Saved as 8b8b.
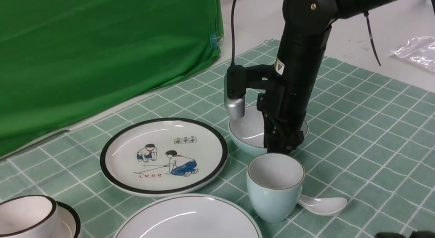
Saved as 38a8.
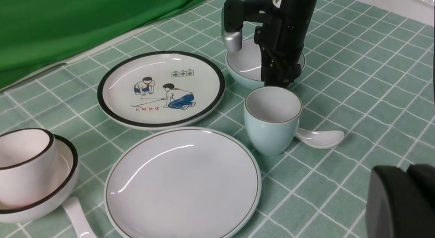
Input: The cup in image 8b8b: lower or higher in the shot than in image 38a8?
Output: Lower.
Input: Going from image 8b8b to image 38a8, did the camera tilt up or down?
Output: Down.
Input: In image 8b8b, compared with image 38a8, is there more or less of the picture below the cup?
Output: Less.
